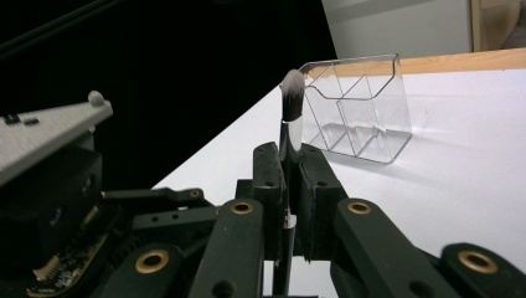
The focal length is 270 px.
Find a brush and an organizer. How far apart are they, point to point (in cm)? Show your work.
Brush: pixel (293, 83), depth ~ 9.0 cm
Organizer: pixel (356, 121), depth ~ 28.3 cm
Gap in the image plane ~ 8.9 cm
Depth gap = 28.3 - 9.0 = 19.3 cm
Distance = sqrt(gap in the image plane**2 + depth gap**2) = sqrt(8.9**2 + 19.3**2) = 21.3 cm
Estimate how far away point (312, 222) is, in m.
0.083
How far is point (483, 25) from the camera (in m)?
1.185
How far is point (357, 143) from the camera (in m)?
0.305
